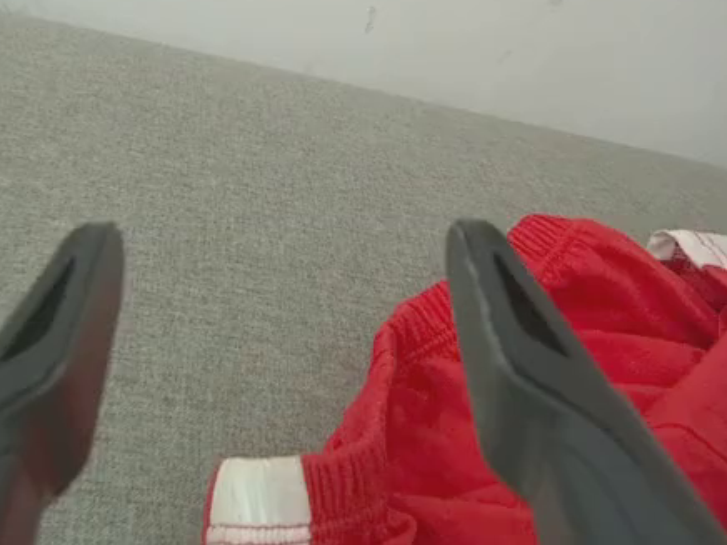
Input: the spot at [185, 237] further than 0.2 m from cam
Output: yes
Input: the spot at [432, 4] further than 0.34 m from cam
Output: yes
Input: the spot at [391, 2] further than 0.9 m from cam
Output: no
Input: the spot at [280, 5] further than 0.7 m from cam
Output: no
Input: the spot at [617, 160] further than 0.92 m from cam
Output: no
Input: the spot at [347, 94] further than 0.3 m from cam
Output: yes
